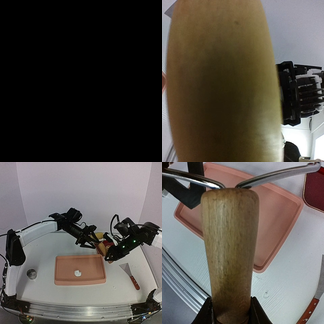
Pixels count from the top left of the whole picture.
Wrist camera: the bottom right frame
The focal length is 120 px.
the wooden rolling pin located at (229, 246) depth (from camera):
2.1 inches.
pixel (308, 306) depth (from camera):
10.8 inches.
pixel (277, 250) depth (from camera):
11.0 inches.
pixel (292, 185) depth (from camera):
12.0 inches.
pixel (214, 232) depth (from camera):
2.1 inches.
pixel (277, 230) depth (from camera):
11.6 inches.
